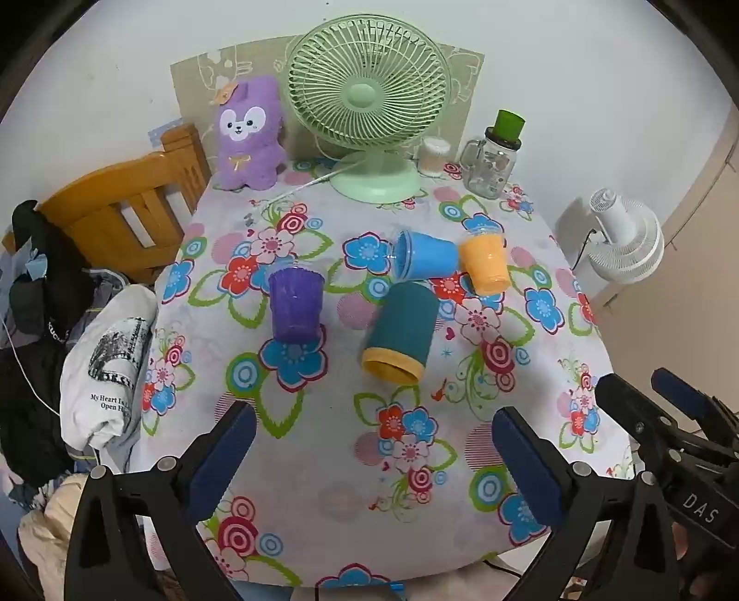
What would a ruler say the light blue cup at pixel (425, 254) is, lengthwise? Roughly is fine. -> about 9 centimeters
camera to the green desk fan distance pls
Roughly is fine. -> about 28 centimeters
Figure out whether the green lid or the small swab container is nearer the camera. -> the green lid
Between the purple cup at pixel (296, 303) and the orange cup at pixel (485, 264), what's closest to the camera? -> the purple cup
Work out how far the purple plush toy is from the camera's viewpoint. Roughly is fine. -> about 38 centimeters
